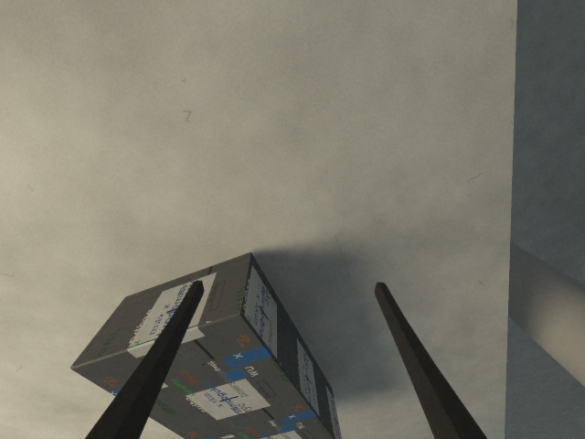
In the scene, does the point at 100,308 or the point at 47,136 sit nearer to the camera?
the point at 47,136

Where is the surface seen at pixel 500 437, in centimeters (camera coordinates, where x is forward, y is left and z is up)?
(33.6, -32.0, -33.6)

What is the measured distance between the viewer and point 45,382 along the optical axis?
197mm

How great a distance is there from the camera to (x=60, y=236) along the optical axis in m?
0.131

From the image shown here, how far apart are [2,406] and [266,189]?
1.122 ft

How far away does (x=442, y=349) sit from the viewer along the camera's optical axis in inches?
8.39

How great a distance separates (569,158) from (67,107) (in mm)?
1293

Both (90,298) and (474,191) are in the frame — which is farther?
(90,298)

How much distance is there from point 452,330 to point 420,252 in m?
0.107

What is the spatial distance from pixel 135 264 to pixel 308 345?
15.3 centimetres

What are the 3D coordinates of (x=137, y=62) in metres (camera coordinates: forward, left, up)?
(0.094, 0.067, 0.068)

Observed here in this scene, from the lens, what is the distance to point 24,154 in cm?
10.8

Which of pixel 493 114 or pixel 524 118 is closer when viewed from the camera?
pixel 493 114

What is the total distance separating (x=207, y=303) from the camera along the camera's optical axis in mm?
116

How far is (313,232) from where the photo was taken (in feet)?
0.462

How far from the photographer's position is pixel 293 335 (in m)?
0.169

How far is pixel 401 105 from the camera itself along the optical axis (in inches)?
4.29

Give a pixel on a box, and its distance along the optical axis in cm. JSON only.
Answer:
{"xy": [219, 359], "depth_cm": 11.7}
